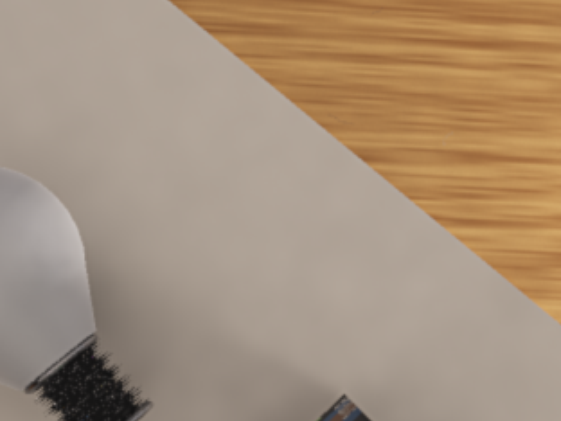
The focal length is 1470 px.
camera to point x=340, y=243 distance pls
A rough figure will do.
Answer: Around 435 millimeters
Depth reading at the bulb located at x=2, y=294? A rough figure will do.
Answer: Around 378 millimeters
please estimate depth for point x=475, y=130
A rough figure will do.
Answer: Around 727 millimeters
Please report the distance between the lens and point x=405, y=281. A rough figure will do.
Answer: Around 435 millimeters
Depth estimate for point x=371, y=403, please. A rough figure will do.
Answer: Around 433 millimeters
